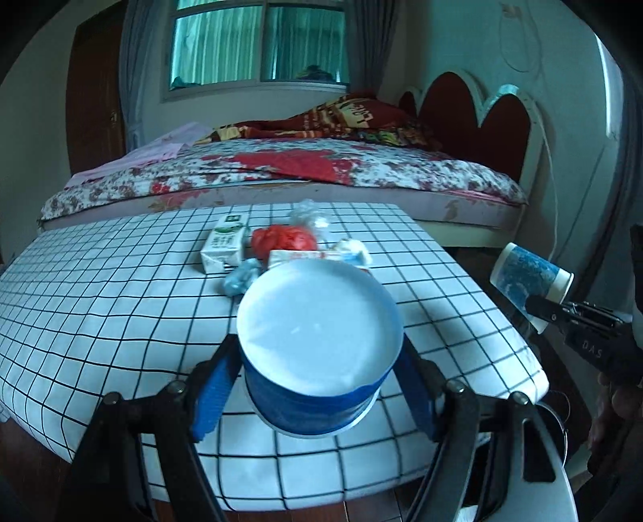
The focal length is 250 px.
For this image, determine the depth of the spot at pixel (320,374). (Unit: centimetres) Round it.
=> 8 centimetres
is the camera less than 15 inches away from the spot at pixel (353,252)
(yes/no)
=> yes
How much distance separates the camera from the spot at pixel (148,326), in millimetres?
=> 235 millimetres
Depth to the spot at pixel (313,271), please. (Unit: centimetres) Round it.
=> 11 centimetres
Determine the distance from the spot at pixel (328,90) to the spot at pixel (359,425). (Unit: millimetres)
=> 2177 millimetres
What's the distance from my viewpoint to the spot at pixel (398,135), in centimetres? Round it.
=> 120 centimetres
